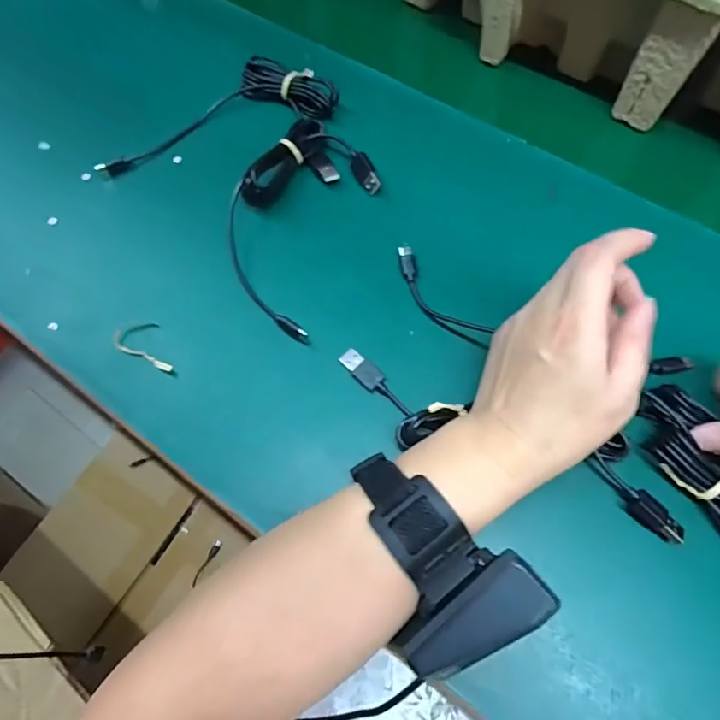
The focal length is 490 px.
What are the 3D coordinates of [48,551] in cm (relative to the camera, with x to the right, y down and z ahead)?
(-44.9, 27.6, 70.6)

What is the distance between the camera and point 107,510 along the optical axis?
2.433ft

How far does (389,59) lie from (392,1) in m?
0.05

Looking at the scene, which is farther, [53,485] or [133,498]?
[53,485]

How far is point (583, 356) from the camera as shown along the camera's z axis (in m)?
0.23

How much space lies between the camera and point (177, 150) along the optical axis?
0.40 m

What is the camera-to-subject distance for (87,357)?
1.077 ft

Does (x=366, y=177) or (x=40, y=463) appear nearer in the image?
(x=366, y=177)

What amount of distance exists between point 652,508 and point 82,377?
0.36 m

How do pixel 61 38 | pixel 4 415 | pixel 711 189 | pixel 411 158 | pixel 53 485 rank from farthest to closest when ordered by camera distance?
pixel 53 485 > pixel 4 415 > pixel 61 38 > pixel 711 189 > pixel 411 158

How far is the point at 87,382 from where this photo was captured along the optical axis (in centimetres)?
32.3

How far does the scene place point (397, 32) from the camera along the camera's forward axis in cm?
49.4

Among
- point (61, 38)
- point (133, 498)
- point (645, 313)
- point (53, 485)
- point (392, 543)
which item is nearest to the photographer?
point (392, 543)

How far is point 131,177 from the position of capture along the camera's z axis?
0.39 m

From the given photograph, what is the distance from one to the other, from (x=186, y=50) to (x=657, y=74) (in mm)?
425

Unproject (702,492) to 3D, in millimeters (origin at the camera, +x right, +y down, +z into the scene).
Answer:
(189, 73, 270)

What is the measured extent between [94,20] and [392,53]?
0.31 meters

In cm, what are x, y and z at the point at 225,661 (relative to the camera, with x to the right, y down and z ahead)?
(-5.7, 12.8, 20.8)

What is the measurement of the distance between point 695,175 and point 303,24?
0.47 m

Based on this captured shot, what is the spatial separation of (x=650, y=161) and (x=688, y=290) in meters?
0.14

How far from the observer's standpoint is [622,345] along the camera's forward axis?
242mm

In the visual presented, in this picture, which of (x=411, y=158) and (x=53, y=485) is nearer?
(x=411, y=158)

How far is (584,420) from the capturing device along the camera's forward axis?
22.6cm
